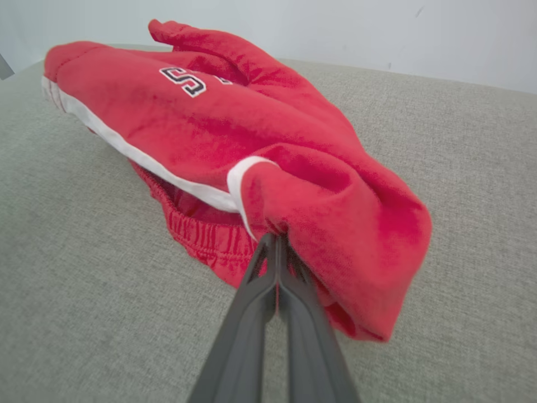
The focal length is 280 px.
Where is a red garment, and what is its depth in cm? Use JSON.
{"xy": [240, 144], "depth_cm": 11.8}
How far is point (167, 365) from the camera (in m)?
0.12
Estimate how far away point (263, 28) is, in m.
0.57
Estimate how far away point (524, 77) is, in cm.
45.6
